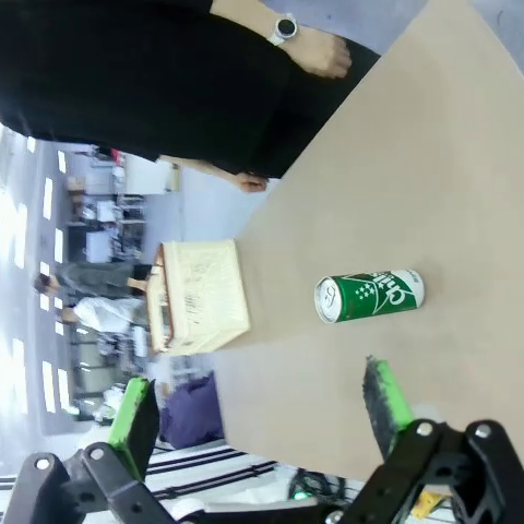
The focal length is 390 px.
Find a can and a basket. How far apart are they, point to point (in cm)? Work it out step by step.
Can: at (369, 296), depth ≈ 43.2 cm
Basket: at (205, 286), depth ≈ 99.2 cm
Difference in the image plane ≈ 27.0 cm
Depth difference = 99.2 - 43.2 = 56.0 cm
Straight-line distance = √(difference in the image plane² + depth difference²) = √(27.0² + 56.0²) = 62.2 cm
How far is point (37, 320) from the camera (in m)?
5.227
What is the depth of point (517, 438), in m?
0.337
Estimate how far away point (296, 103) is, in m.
0.738
